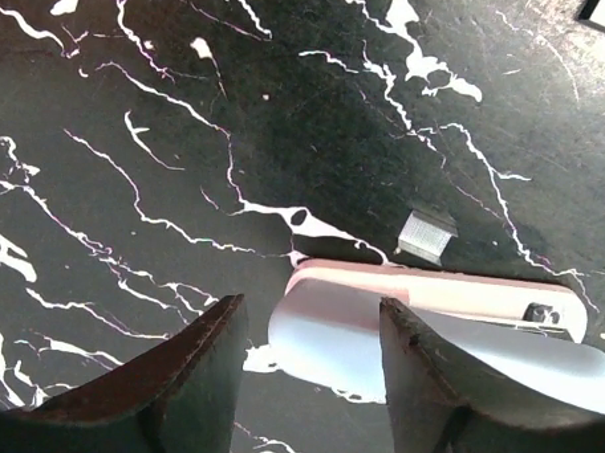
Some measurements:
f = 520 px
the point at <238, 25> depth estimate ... 168 millimetres
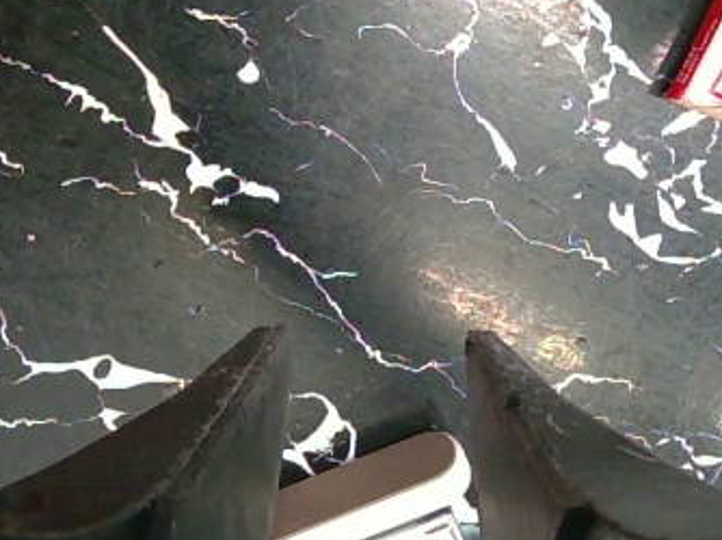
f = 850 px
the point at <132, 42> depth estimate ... 222 millimetres
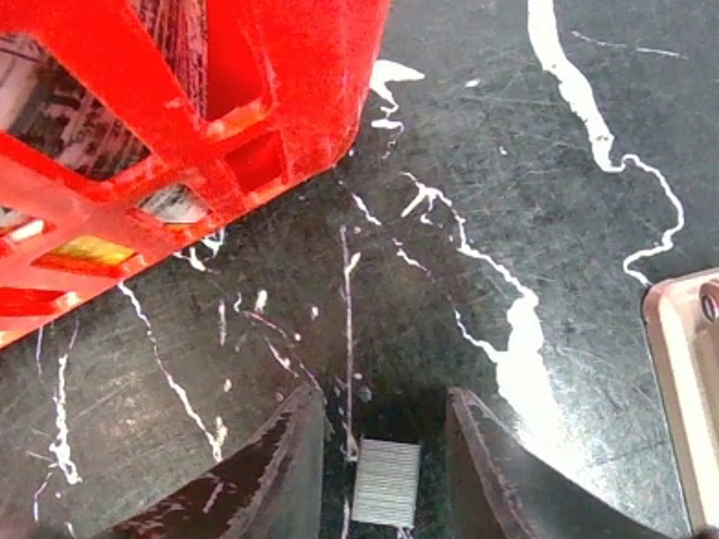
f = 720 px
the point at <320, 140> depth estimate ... 119 millimetres
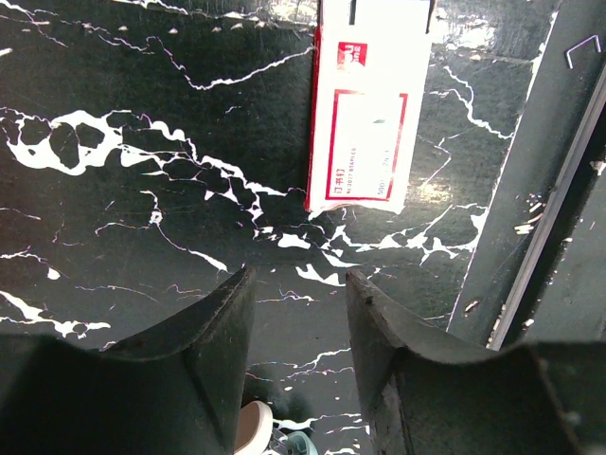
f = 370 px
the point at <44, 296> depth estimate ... 173 millimetres
